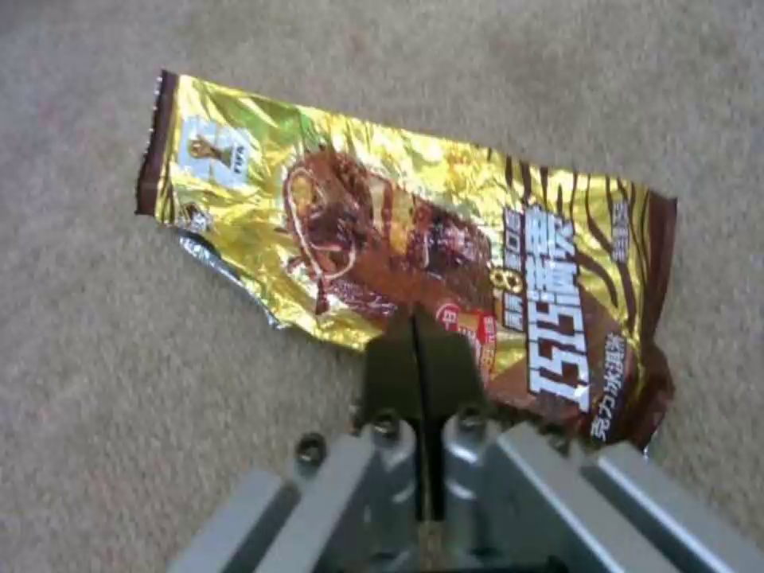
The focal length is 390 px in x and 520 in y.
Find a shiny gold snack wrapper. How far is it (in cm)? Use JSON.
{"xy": [346, 220], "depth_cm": 15.4}
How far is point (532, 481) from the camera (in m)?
0.066
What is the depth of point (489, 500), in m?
0.080
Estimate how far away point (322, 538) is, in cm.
6.1
